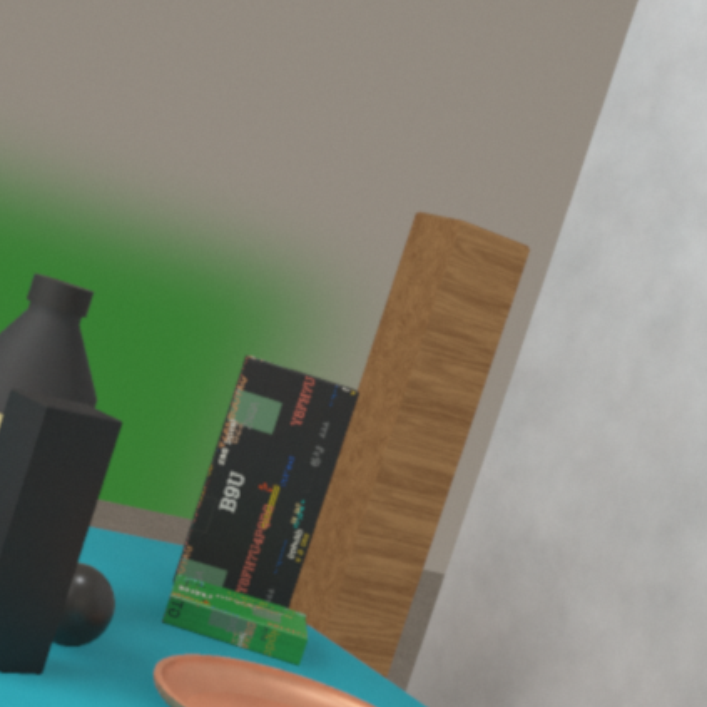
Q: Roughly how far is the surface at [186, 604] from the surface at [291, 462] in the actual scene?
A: About 131 millimeters
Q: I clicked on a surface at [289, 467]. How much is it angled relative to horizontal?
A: About 90 degrees
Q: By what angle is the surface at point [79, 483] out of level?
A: About 90 degrees
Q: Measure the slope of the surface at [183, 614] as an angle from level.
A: About 90 degrees
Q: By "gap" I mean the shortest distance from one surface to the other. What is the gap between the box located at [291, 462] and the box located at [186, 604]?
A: About 32 millimeters
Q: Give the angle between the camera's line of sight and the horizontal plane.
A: About 1 degree
